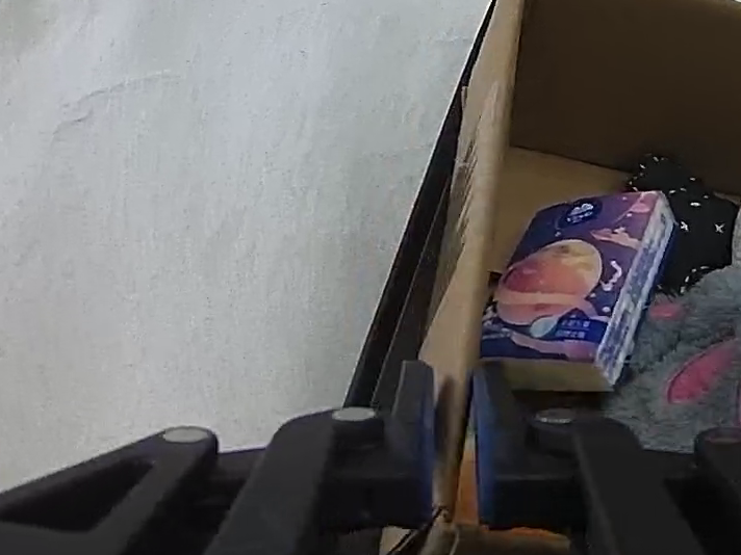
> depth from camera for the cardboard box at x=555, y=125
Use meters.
about 0.315 m
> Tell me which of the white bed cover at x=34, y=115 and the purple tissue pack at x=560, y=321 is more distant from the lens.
the white bed cover
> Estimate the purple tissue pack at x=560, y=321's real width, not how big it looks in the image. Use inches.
about 1.8 in
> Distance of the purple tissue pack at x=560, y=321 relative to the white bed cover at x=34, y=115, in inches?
about 10.3 in
